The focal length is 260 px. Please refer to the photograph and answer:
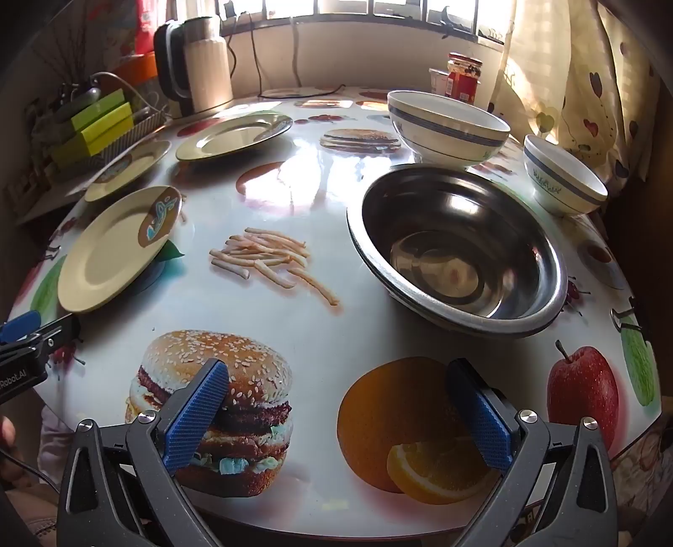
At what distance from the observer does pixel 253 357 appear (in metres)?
0.118

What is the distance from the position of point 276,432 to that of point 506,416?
9.1 cm

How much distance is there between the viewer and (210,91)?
35.9 cm

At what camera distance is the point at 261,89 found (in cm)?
55.5

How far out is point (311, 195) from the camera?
19.6cm

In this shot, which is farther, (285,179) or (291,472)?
(285,179)

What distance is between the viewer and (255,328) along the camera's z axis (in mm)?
128

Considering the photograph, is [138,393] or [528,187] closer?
[138,393]

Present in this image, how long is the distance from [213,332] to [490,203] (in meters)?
0.192

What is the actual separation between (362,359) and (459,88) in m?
0.493

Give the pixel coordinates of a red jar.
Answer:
(463, 78)

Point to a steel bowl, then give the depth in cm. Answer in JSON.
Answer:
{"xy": [457, 248], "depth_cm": 15.9}

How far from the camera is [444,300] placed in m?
0.138

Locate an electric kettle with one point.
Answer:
[196,63]

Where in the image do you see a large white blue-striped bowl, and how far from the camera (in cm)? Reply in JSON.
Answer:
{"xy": [448, 126], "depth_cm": 14.4}

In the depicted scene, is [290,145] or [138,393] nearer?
[138,393]

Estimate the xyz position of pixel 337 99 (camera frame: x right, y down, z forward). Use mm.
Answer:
(2, -362, 409)

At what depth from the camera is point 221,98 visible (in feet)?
1.276

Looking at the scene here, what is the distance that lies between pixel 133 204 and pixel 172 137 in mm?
243

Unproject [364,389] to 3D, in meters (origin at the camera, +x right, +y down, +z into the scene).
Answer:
(0.013, 0.046, 0.109)

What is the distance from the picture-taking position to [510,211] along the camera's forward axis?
0.461 feet
